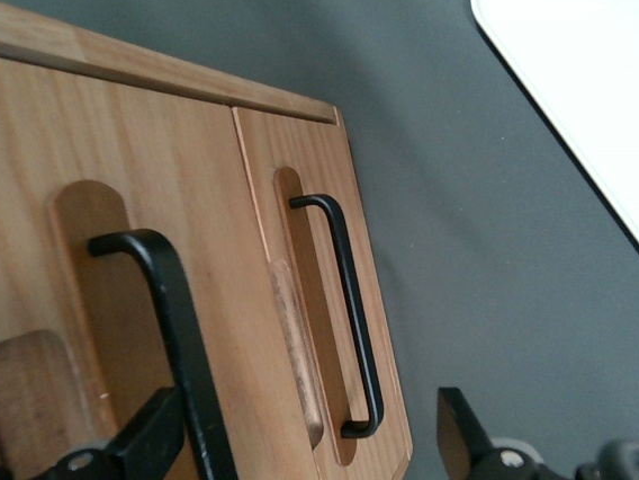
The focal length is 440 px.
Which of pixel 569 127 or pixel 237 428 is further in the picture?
pixel 569 127

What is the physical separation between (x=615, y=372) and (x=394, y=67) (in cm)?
30.9

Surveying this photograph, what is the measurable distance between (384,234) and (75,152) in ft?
0.93

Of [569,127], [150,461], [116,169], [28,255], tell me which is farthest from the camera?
[569,127]

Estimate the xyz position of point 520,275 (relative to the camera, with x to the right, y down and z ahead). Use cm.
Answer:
(16.7, 3.0, 35.4)

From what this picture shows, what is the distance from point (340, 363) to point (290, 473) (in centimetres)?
8.8

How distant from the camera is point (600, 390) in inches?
13.40

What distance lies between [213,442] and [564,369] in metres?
0.32

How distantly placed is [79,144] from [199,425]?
11.1cm

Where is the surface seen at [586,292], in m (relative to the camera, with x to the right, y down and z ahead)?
(0.212, 0.041, 0.334)

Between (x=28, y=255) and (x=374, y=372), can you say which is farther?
(x=374, y=372)

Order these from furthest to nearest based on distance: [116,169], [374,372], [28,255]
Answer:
[374,372], [116,169], [28,255]

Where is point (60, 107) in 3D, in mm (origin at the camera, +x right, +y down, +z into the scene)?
(-94, -48, 159)

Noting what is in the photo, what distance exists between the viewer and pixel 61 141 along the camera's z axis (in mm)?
157

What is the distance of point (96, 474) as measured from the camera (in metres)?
0.10

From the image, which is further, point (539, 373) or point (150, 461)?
point (539, 373)

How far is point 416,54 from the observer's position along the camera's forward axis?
14.30 inches

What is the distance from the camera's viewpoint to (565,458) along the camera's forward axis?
360 mm

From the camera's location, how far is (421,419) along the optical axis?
414 millimetres

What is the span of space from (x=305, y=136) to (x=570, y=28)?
21.0cm

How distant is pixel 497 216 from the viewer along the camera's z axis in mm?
355

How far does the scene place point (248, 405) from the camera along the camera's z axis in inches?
8.47

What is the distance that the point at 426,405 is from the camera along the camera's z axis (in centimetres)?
41.0
